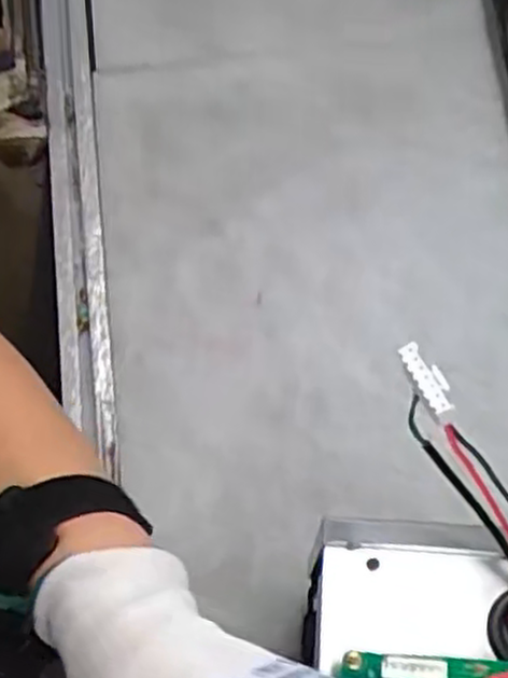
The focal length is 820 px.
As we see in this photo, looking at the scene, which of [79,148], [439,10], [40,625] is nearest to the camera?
[40,625]

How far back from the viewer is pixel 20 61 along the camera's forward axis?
68.6cm

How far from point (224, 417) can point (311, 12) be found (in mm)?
453

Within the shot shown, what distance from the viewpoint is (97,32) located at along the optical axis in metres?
0.731

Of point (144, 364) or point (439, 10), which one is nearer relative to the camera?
point (144, 364)

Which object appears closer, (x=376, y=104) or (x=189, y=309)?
(x=189, y=309)

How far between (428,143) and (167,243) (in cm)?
23.4

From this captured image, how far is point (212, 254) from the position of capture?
2.187 feet

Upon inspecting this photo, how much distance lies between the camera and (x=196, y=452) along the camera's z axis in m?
0.607

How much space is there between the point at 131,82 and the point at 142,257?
15.4 centimetres

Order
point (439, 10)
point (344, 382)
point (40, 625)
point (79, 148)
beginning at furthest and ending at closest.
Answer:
point (439, 10) > point (79, 148) > point (344, 382) > point (40, 625)

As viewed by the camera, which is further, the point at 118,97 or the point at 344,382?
the point at 118,97

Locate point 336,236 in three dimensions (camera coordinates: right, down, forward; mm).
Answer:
(65, -80, 676)

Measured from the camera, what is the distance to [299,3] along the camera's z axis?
2.855 feet

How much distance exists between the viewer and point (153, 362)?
628 millimetres

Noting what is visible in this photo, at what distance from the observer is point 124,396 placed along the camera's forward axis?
61.8cm

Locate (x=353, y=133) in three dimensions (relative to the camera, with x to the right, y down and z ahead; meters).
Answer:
(0.081, -0.168, 0.716)

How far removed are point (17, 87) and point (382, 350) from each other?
0.360 m

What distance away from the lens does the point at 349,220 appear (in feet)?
2.243

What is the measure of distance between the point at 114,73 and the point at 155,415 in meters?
0.296

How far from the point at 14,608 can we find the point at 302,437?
13.87 inches

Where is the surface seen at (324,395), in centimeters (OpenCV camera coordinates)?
(5.2, 4.2, 61.6)

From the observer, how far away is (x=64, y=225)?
660 millimetres
